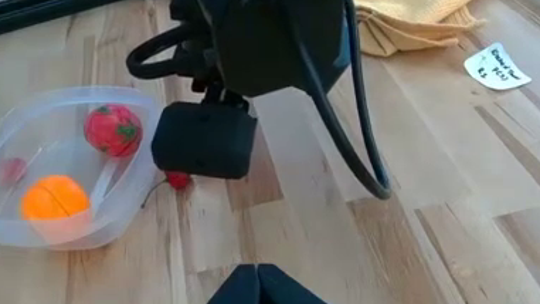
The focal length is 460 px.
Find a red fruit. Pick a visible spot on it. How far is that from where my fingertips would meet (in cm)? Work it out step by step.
Where the fingertips would meet: at (261, 283), depth ≈ 10.9 cm
Red fruit: at (112, 129), depth ≈ 41.9 cm
Ahead = object depth - fingertip depth = 41.9 - 10.9 = 31.0 cm
Right of the fingertips ≈ -10.5 cm
Down from the fingertips ≈ -8.6 cm
Straight-line distance = √(ahead² + right² + down²) = √(31.0² + (-10.5)² + (-8.6)²) = 33.8 cm
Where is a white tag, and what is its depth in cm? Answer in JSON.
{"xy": [489, 67], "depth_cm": 42.5}
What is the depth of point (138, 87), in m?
0.523
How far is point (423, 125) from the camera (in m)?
0.397
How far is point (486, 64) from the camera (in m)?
0.429
